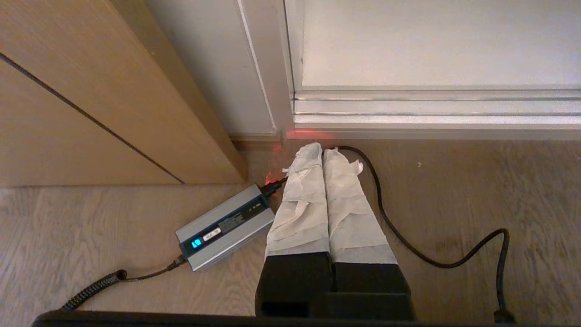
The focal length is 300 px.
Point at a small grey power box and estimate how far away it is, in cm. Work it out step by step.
Pixel: (233, 223)
Edges: (183, 254), (267, 203)
Apparent size = √((267 − 183)² + (254 − 203)²) = 98 px
True size ≈ 22.1 cm
Depth = focal length × true size / apparent size = 300 × 22.1 / 98 = 67.7 cm
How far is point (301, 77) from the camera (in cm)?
75.5
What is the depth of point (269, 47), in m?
0.476
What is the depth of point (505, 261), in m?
0.658
